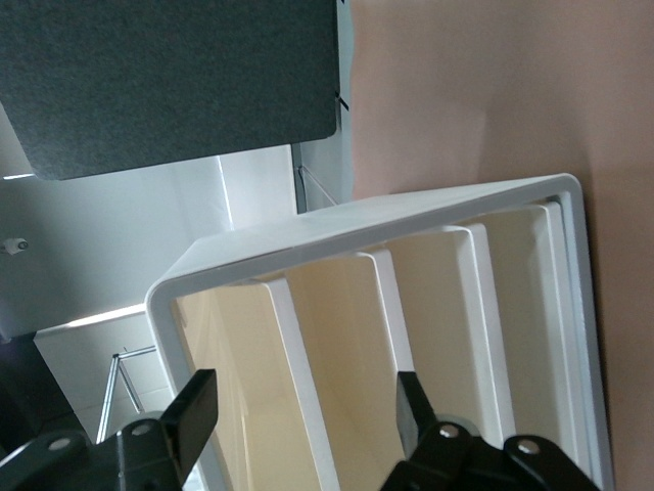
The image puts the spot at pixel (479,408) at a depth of 30 centimeters.
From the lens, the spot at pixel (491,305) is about 27 centimeters away.
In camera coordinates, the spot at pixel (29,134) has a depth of 225 centimeters.
